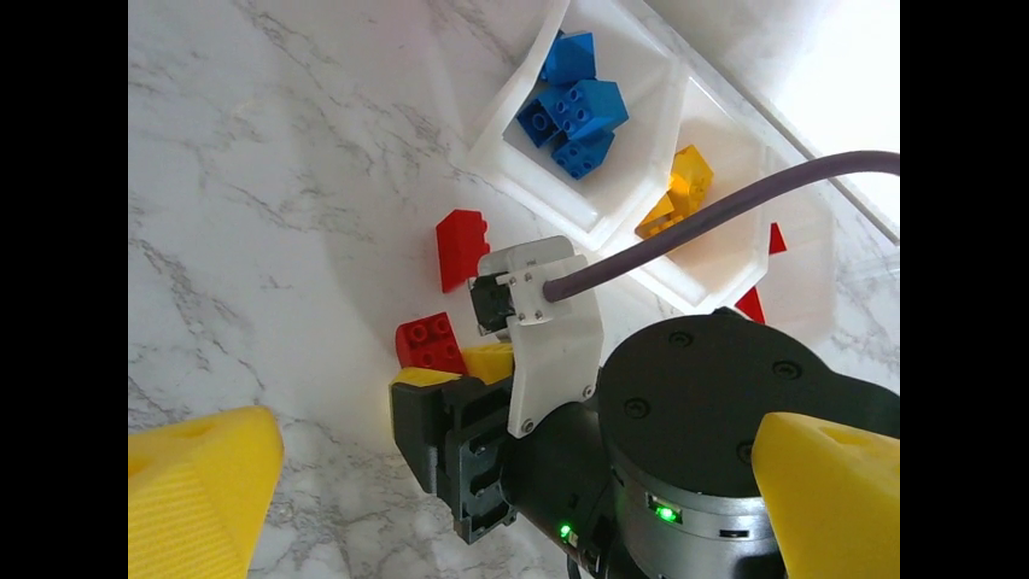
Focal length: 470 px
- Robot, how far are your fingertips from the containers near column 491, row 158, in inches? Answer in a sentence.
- The fingertips are 9.9 in from the containers near column 491, row 158.
